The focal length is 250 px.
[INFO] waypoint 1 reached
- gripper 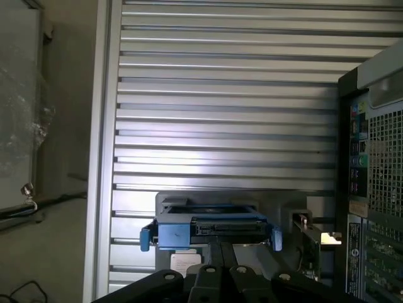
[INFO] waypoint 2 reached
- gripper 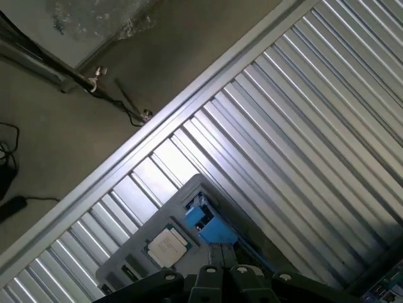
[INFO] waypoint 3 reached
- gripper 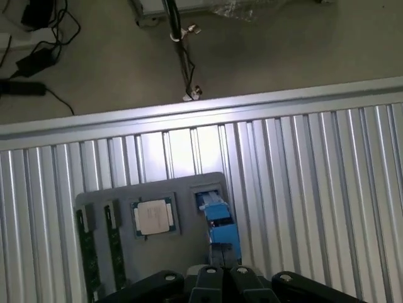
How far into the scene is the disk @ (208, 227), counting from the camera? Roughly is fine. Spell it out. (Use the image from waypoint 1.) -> two hundred seven millimetres
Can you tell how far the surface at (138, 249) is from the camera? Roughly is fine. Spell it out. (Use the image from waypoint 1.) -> three hundred fifty-nine millimetres
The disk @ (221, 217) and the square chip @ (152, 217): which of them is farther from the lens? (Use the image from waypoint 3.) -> the square chip
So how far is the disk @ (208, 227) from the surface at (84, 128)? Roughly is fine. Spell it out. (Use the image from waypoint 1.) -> one thousand one hundred seventy-five millimetres
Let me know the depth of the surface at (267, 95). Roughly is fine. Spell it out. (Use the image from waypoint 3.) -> three hundred forty-nine millimetres
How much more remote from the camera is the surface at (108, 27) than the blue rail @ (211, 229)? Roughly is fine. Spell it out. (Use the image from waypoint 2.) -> eight hundred ninety millimetres
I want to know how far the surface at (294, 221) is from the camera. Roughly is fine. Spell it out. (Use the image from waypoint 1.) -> three hundred fourteen millimetres
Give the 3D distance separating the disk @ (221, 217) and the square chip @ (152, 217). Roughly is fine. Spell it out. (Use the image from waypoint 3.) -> one hundred sixty-one millimetres
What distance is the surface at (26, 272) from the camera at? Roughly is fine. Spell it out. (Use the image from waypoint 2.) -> three hundred fifty-one millimetres
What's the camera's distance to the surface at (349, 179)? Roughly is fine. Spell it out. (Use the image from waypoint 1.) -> three hundred thirty-six millimetres
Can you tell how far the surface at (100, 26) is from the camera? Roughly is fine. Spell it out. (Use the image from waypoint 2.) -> one thousand seventy-three millimetres
